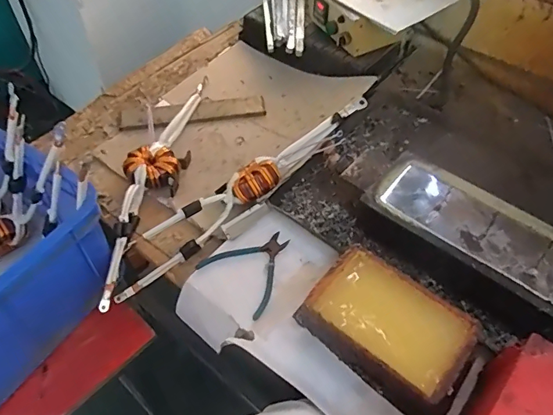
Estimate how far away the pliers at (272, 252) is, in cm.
70.1
